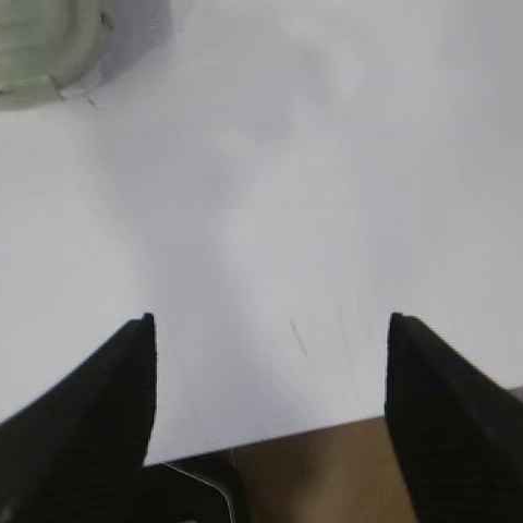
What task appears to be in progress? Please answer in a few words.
Possibly reaching for a container
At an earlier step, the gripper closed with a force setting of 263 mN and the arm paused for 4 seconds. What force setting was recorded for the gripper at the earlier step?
The recorded force setting was 263 mN.
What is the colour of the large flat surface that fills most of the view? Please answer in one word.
White
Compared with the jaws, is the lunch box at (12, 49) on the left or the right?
left
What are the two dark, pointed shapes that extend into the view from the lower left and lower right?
They appear to be the fingers of the gripper.
